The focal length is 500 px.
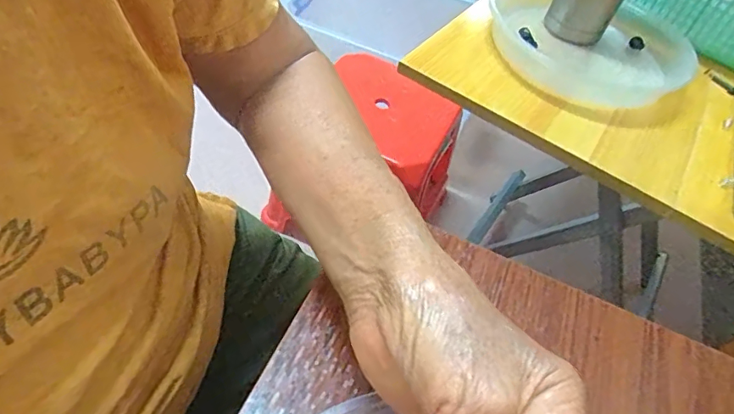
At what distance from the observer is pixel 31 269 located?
7.94 inches

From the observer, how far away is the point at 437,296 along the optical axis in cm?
18.4

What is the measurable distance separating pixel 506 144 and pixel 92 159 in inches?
48.38

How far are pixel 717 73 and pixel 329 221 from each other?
2.001 ft

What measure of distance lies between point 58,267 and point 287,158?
12.0cm

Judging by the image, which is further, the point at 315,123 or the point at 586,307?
the point at 586,307

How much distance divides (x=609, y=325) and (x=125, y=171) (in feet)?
0.968

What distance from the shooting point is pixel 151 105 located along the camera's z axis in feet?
0.787

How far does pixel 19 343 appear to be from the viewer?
0.209m

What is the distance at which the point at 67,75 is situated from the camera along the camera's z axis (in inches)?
7.64

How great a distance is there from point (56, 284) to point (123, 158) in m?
0.061

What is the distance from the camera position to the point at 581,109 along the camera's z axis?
1.684 ft

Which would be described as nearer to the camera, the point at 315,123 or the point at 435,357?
the point at 435,357

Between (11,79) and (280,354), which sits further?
(280,354)

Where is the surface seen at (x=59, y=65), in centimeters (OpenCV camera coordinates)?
(-11.9, -5.5, 19.0)

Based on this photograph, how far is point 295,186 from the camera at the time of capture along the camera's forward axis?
10.51 inches

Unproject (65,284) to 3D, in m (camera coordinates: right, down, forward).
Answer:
(-0.132, 0.034, 0.219)

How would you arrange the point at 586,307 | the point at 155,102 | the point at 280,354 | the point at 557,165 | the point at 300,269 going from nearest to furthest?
the point at 155,102
the point at 280,354
the point at 586,307
the point at 300,269
the point at 557,165

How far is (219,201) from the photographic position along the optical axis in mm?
449

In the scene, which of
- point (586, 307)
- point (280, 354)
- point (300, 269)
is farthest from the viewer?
point (300, 269)

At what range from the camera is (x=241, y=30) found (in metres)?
0.278

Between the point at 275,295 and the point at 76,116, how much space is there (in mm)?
270

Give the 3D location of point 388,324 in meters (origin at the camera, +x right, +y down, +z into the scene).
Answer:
(0.008, 0.044, 0.188)
